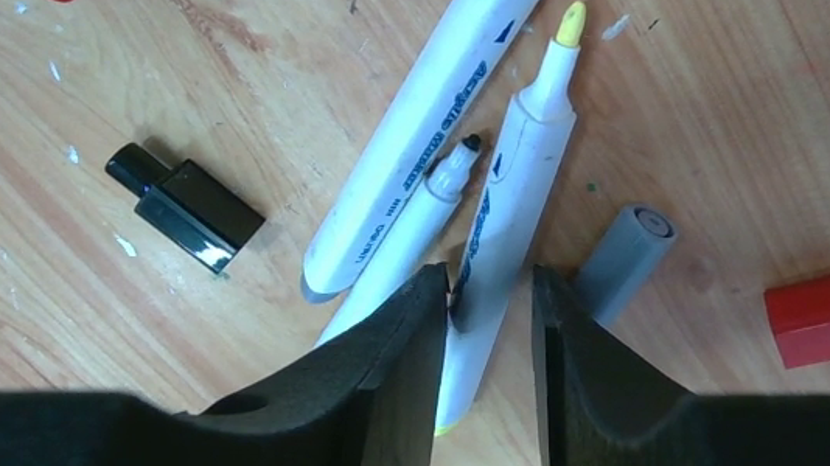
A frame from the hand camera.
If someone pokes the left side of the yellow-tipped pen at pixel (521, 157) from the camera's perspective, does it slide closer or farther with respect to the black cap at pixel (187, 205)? farther
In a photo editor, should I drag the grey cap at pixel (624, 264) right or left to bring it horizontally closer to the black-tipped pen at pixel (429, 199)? left
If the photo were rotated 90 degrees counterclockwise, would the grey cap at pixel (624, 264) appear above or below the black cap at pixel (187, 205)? above
